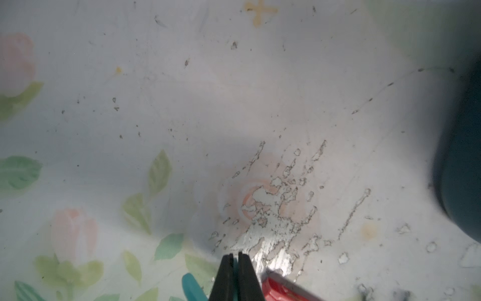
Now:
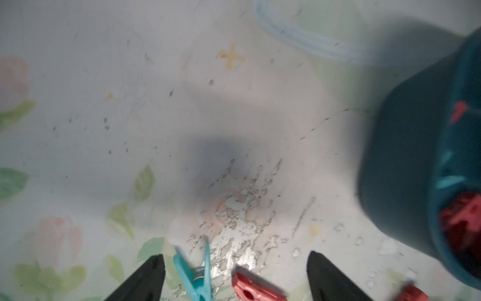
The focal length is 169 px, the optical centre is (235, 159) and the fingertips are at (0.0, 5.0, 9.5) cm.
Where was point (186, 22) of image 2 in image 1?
out of view
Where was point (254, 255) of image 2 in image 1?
[289, 259]
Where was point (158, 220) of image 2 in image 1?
[176, 214]
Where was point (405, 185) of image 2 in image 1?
out of view
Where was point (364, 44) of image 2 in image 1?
out of view
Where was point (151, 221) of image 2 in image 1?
[169, 215]
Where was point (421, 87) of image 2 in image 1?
out of view
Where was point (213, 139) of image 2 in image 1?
[238, 117]
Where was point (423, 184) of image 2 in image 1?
out of view
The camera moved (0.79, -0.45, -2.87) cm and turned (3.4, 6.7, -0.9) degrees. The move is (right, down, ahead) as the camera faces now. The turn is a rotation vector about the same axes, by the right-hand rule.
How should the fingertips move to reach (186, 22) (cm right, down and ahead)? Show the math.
In image 1: out of view, so can't triangulate
Depth by eye ≈ 15.7 cm
Right of the camera ≈ -4.6 cm
Down from the camera ≈ -11.9 cm
Offset = (right, down, depth) - fingertips = (-4.6, -11.9, 15.7) - (0.0, 5.0, 9.5) = (-4.6, -16.9, 6.2) cm
Is that point where the fingertips would close? no
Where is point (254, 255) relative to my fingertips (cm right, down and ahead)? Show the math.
In image 1: (289, 259)
Lens distortion: small
Corrected for the turn = (289, 259) rotated by (-3.4, -6.7, 0.9) degrees = (268, 270)
Disparity in y = 270 - 255 = 15 px
Pixels from centre = 270 - 159 = 111 px
Depth = (focal length * move down - pixels from centre * move ahead) / disparity = (169 * (-0.45) - 111 * (-2.87)) / 15 = (-76.05 - (-318.57)) / 15 = 242.52 / 15 = 16.2 cm
Right of the camera ≈ 1.8 cm
Down from the camera ≈ 8.6 cm
Offset = (right, down, depth) - fingertips = (1.8, 8.6, 16.2) - (0.0, 5.0, 9.5) = (1.8, 3.6, 6.7) cm
Is that point where the fingertips would close? no
